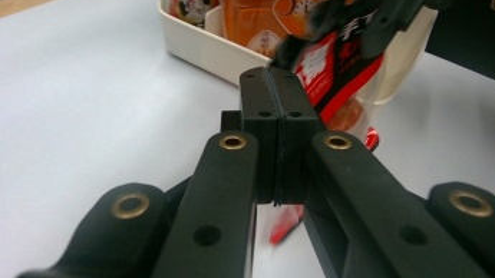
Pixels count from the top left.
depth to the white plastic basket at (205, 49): 28.2 cm
